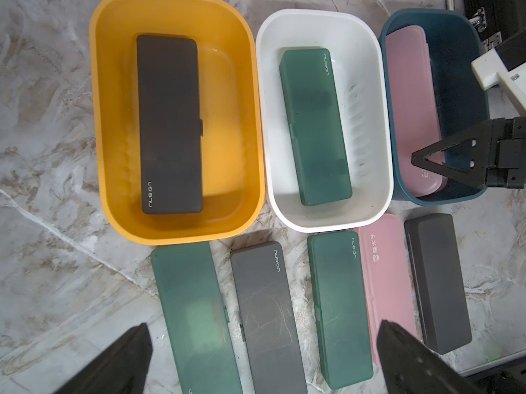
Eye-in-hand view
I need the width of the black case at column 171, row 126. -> 6.8 cm
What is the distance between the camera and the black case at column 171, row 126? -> 27.1 cm
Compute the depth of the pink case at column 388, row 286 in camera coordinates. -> 34.3 cm
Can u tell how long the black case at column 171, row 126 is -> 19.1 cm
